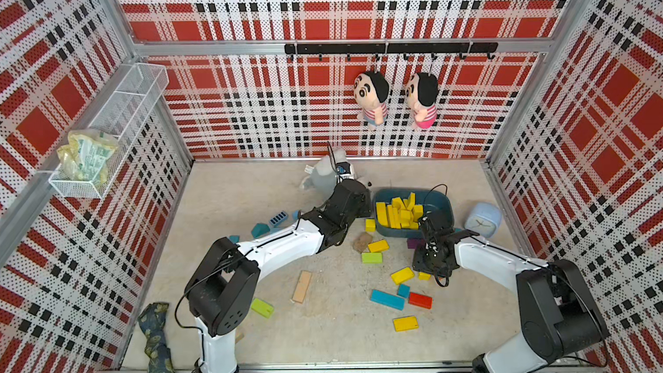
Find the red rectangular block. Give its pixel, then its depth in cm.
(424, 302), 88.6 cm
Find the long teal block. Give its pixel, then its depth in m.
(382, 298), 0.892 m
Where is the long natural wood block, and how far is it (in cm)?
(299, 296), 89.2 cm
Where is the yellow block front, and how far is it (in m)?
(407, 323), 0.846 m
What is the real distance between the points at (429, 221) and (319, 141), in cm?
61.5
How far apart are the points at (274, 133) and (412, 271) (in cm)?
69.2
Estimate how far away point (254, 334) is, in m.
0.838
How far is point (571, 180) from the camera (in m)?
0.879
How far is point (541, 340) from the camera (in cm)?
46.6
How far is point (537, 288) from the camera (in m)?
0.465
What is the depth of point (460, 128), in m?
1.186
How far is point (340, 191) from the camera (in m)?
0.672
